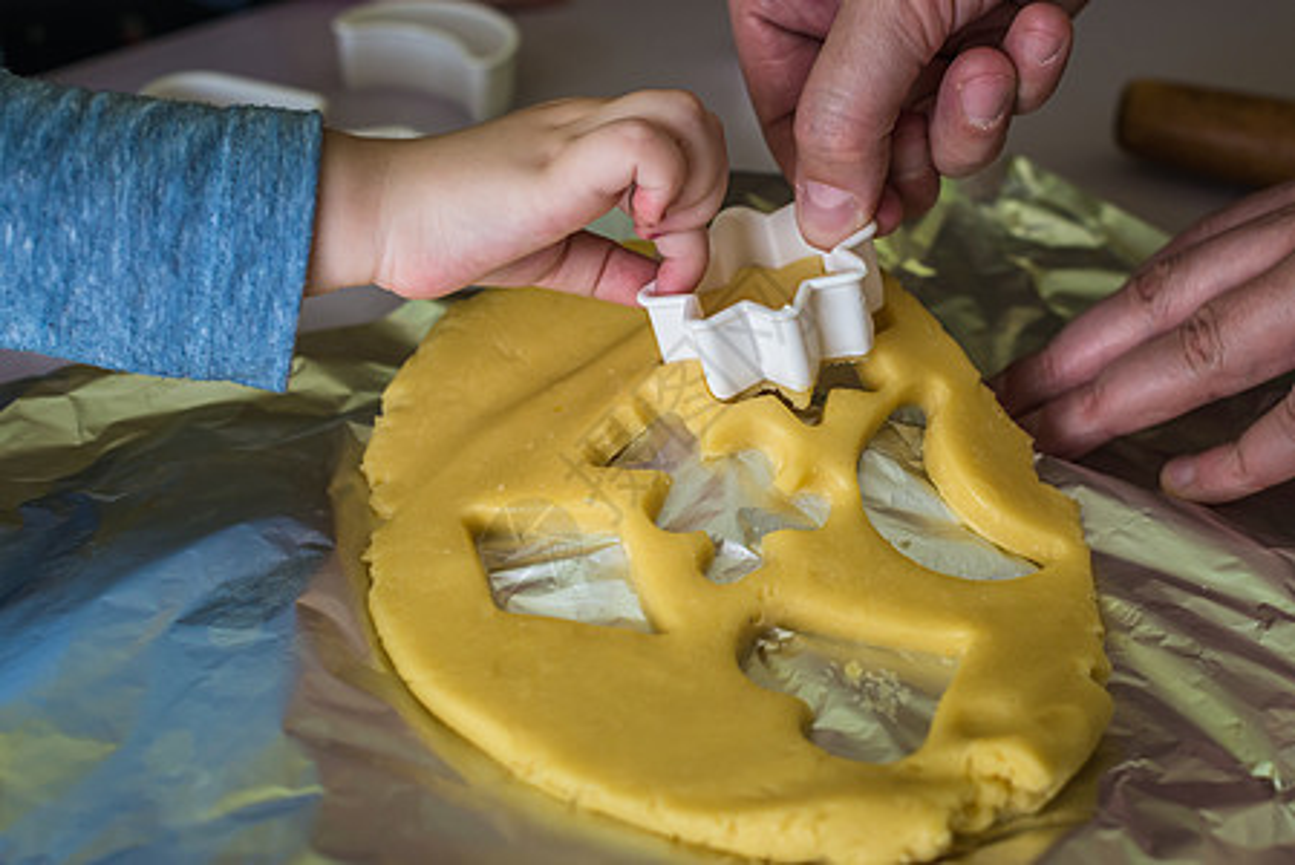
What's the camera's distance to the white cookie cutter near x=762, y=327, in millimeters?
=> 474 millimeters
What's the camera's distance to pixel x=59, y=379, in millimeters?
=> 530 millimeters
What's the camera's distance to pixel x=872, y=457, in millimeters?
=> 506 millimeters
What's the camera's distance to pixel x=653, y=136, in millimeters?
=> 449 millimeters
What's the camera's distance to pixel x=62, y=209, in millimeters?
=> 444 millimeters
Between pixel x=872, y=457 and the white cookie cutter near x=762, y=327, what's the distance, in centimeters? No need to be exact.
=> 5 centimeters
